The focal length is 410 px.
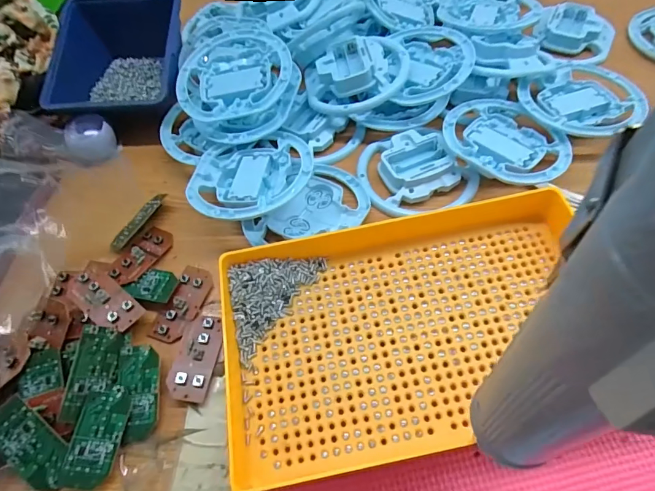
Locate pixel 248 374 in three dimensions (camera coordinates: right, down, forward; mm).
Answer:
(-51, 83, 267)

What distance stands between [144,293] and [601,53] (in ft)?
1.636

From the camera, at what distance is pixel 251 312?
0.924 feet

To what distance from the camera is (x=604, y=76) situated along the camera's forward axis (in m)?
0.389

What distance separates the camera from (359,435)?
0.243m

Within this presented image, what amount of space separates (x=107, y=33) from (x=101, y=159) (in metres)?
0.159

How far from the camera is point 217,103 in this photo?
1.209 feet

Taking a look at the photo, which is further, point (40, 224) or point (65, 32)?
point (65, 32)

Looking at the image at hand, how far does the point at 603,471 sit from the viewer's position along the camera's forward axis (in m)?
0.235

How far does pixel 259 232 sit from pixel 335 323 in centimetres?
10.3

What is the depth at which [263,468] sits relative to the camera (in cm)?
23.6

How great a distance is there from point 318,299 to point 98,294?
162 millimetres

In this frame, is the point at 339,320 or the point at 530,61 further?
the point at 530,61

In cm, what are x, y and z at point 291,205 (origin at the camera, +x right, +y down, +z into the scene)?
(-3.0, -3.3, 34.5)

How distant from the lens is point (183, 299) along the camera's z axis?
31.4 centimetres

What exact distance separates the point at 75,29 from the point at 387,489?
0.501 m

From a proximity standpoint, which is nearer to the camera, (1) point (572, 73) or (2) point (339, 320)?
(2) point (339, 320)

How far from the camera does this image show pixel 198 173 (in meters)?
0.352

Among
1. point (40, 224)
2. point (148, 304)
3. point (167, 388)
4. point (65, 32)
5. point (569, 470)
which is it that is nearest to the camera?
point (569, 470)

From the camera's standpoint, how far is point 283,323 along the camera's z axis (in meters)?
0.286

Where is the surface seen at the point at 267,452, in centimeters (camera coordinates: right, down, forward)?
(-3.5, 12.1, 24.3)

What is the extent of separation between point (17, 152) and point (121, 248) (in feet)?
0.552

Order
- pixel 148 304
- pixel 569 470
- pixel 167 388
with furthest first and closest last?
pixel 148 304 > pixel 167 388 > pixel 569 470
